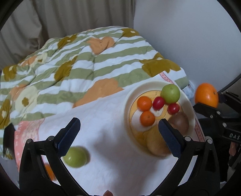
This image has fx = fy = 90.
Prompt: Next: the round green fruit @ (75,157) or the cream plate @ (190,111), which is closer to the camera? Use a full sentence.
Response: Of the round green fruit @ (75,157) and the cream plate @ (190,111), the camera is closer to the round green fruit.

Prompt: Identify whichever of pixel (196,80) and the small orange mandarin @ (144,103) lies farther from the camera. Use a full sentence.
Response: Of pixel (196,80) and the small orange mandarin @ (144,103), the more distant from the viewpoint is pixel (196,80).

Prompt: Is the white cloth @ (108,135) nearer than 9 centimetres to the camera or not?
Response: Nope.

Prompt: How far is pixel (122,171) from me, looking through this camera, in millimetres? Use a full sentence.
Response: Pixel (122,171) is at a depth of 153 millimetres.

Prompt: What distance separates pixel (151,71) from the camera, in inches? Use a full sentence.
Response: Pixel (151,71) has a depth from the camera of 17.4 inches.

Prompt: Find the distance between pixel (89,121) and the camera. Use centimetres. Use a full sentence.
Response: The z-distance from the camera to pixel (89,121) is 21.3 centimetres.

